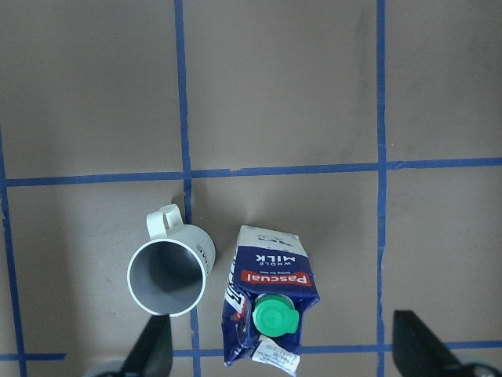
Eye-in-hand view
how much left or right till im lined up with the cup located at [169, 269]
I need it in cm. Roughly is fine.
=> left by 12
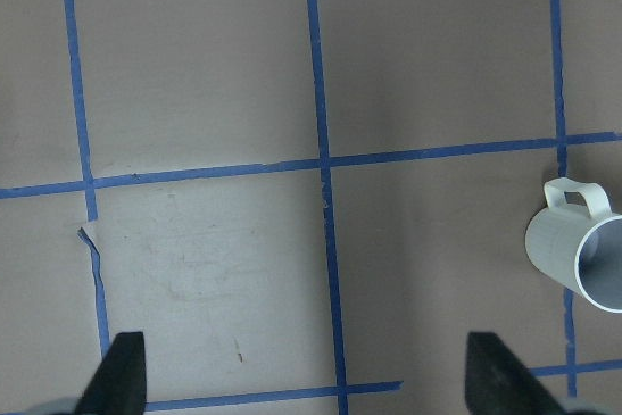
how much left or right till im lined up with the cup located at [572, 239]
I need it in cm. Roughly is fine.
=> right by 26
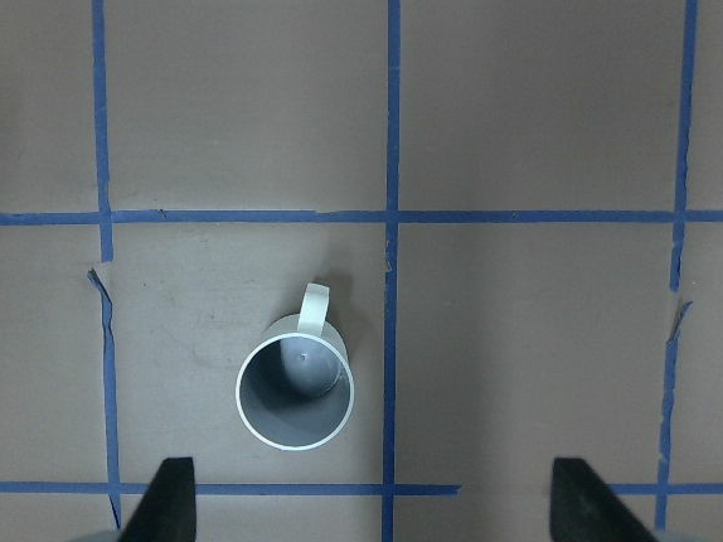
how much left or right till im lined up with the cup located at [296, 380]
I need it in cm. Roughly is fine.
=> left by 4
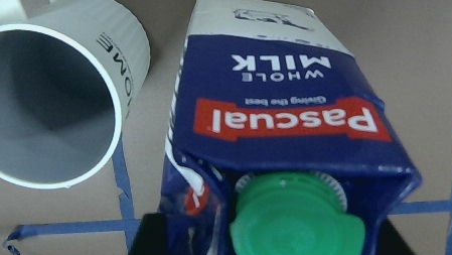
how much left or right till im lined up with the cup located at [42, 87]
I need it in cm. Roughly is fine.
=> left by 13
